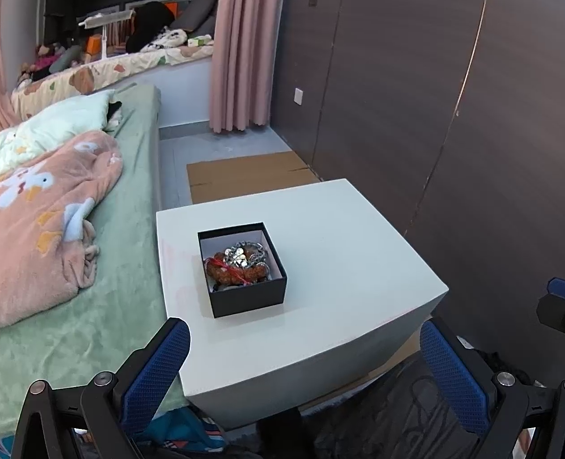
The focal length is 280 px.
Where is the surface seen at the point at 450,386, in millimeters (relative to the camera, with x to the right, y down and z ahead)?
(57, 54, 70)

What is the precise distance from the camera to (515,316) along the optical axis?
0.541m

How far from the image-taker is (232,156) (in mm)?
1606

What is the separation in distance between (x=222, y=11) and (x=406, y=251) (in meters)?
1.608

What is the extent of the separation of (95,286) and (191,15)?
197.8 cm

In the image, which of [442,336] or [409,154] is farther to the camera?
[409,154]

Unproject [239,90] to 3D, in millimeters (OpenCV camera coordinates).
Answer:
(-289, -889, 1590)

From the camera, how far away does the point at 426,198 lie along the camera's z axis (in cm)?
81.4

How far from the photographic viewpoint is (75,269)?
0.343 metres

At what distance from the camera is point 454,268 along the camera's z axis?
75.0 cm

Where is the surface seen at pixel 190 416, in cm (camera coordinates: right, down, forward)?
(-12.9, 24.8, 29.4)

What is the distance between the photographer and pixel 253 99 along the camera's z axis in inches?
67.76

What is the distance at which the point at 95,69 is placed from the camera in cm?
120.2

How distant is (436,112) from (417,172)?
0.715 feet

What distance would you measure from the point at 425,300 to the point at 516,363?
56.1 cm

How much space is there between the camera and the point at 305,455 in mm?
404

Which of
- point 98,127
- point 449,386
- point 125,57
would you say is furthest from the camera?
point 125,57

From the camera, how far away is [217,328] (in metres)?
0.340

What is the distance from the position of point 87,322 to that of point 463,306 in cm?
97.1

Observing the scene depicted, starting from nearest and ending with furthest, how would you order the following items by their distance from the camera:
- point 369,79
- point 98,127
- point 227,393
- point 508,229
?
point 227,393
point 508,229
point 98,127
point 369,79

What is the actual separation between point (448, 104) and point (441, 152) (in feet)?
0.499

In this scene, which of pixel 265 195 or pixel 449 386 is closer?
pixel 449 386

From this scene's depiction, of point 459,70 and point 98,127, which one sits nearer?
point 459,70
